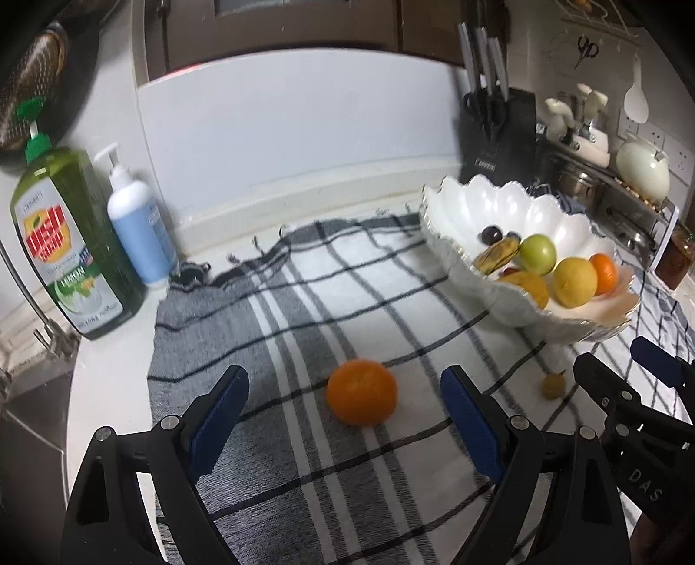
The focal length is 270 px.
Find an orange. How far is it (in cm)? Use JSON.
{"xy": [363, 391], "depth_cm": 15.2}
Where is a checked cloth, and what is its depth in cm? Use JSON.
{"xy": [302, 487], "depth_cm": 13.6}
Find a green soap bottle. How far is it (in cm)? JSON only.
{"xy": [114, 293], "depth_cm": 21.7}
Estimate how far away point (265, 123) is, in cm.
28.4
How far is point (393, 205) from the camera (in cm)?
40.0
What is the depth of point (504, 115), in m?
0.291
